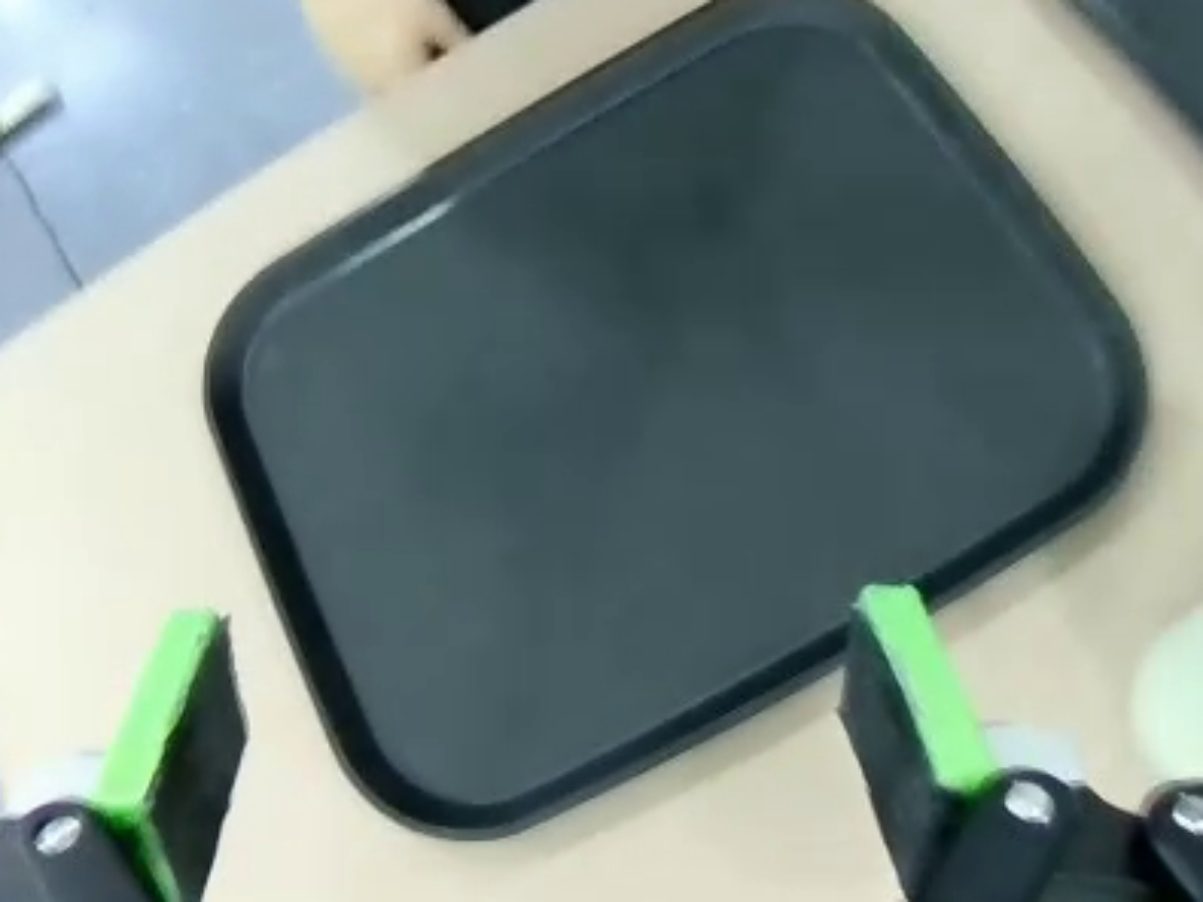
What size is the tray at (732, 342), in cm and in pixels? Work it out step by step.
Real size ≈ 34.3 cm
Edge pixels: (283, 617), (1026, 186)
Apparent size = √((1026 - 283)² + (617 - 186)²) = 859 px
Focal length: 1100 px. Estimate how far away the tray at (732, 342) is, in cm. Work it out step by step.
Depth = focal length · real size / apparent size = 1100 · 34.3 / 859 = 43.9 cm
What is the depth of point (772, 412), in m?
0.412
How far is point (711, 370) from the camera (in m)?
0.424
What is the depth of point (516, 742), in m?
0.395
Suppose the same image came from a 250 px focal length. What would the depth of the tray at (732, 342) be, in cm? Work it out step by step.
Depth = focal length · real size / apparent size = 250 · 34.3 / 859 = 10.0 cm
